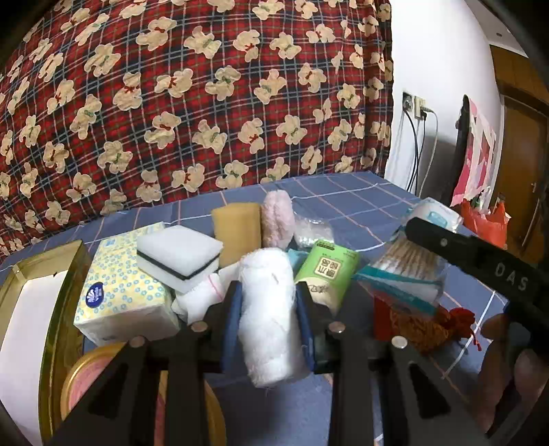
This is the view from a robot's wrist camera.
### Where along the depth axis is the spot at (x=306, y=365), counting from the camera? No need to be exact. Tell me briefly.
Its depth is about 8 cm.

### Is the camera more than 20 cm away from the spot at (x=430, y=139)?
yep

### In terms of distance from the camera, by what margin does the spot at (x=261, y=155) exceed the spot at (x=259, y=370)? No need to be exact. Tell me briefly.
36 cm.

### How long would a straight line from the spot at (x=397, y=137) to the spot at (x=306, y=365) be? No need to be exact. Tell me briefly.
It comes to 76 cm.

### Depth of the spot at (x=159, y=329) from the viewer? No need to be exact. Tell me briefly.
14 cm from the camera.

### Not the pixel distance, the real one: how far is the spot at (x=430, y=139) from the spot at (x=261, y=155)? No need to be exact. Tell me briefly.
About 71 cm.

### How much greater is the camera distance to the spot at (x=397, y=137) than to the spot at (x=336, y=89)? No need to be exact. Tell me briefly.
The spot at (x=397, y=137) sits 15 cm further back.

